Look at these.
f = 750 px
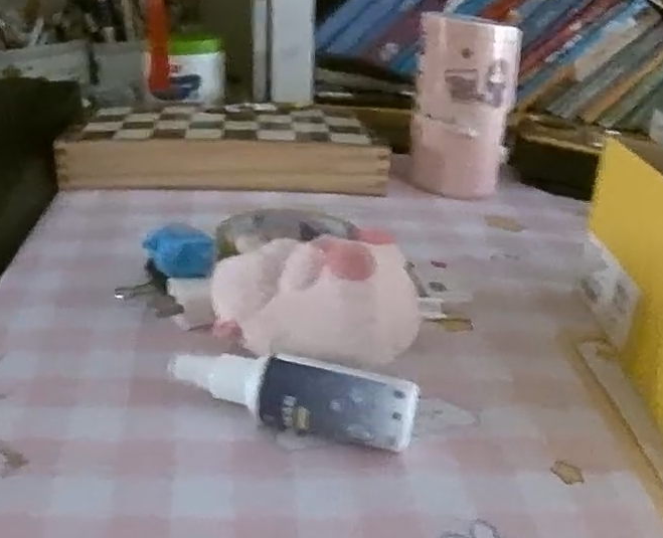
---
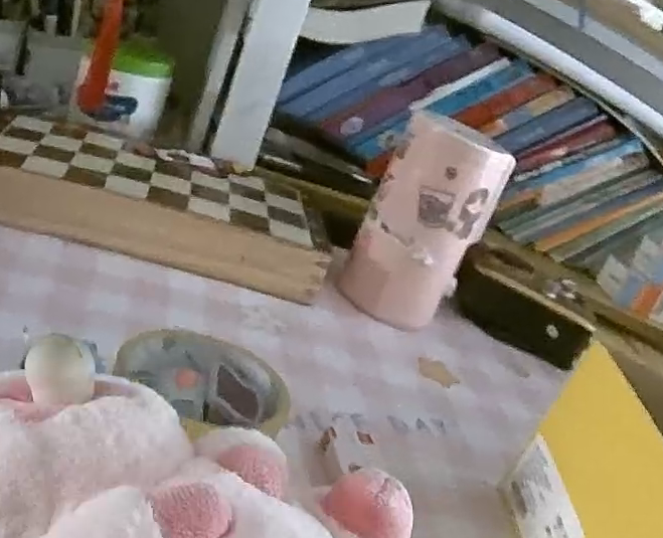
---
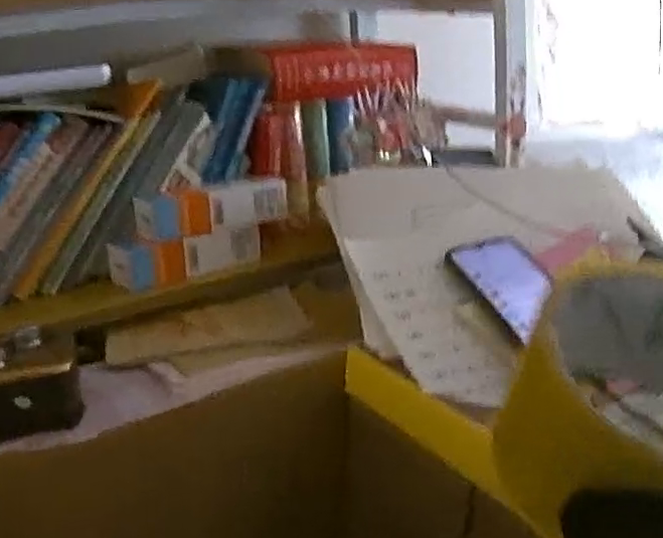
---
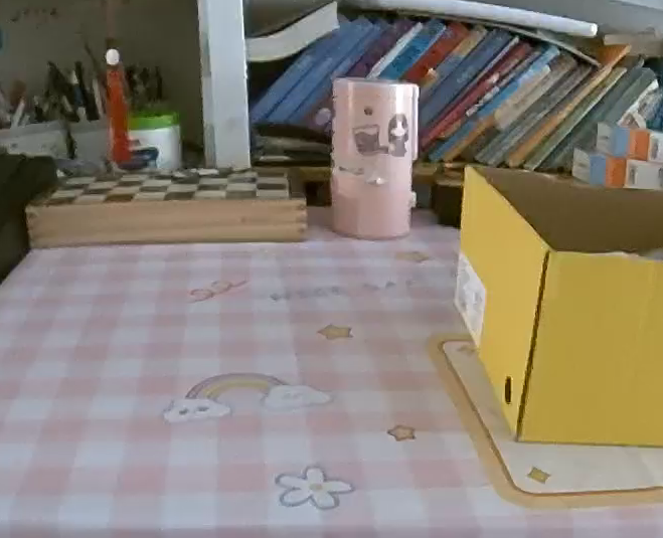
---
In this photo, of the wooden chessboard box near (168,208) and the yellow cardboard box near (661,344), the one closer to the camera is the yellow cardboard box.
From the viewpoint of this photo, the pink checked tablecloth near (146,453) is 39.4cm away.
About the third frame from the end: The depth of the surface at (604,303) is 81.2cm.
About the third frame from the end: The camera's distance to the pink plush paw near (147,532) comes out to 10.0cm.
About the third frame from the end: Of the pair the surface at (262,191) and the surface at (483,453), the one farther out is the surface at (262,191).
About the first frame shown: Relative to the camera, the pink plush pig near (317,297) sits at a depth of 35.5cm.
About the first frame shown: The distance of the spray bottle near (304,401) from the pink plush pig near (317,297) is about 5.1cm.
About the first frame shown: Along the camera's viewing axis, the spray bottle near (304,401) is 33.3cm out.
